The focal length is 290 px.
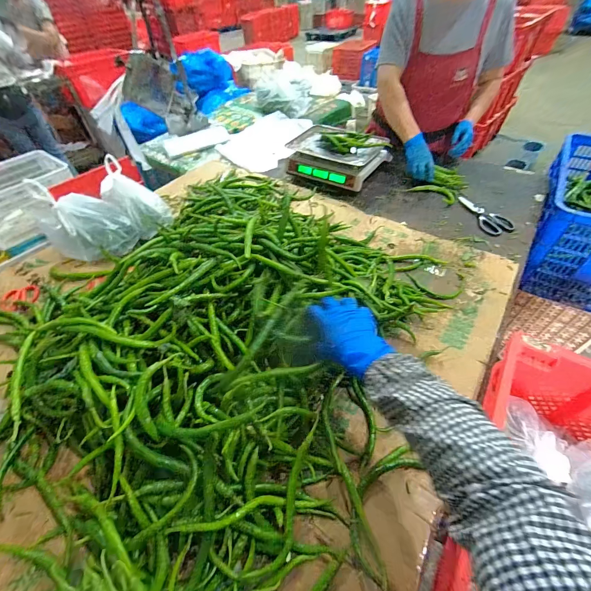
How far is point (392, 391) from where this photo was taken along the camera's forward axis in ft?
1.154

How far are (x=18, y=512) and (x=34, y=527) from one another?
36mm

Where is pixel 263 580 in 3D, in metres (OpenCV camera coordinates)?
(-0.043, 0.378, 0.390)

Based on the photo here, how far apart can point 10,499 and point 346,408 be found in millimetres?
570

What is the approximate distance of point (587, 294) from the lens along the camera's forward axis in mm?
949

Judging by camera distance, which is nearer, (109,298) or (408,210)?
(109,298)

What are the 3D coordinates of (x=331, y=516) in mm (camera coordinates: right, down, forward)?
(53, 330, 439)

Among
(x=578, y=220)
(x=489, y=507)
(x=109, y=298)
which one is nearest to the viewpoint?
(x=489, y=507)

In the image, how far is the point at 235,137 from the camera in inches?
53.97

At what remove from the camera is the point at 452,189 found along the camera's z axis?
1010 mm

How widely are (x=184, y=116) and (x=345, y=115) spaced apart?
35.05 inches

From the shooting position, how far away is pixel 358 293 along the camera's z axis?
0.556 m

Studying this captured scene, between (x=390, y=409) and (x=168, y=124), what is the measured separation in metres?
1.571

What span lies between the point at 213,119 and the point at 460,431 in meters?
1.760

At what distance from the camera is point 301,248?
66.5cm

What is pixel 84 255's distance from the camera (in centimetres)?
87.1

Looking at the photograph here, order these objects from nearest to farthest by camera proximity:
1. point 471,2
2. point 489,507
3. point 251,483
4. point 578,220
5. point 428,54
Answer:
point 489,507, point 251,483, point 578,220, point 471,2, point 428,54

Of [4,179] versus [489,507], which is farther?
[4,179]

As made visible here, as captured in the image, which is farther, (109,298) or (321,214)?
(321,214)

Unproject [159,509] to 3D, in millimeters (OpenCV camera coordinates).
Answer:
(-196, 309, 425)

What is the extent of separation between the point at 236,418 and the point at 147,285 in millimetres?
297

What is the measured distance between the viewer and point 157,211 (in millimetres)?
861

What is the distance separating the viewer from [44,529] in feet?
1.507
